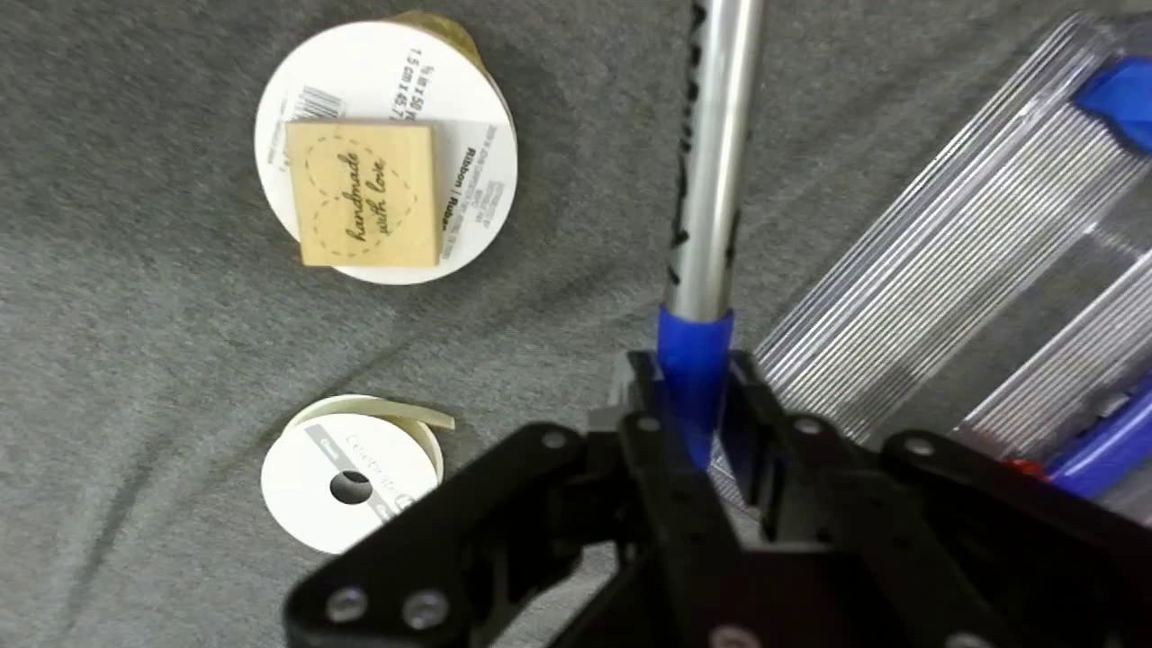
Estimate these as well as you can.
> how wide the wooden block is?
0.051 m.
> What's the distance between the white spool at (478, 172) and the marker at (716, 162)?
0.143 m.
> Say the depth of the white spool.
0.259 m.
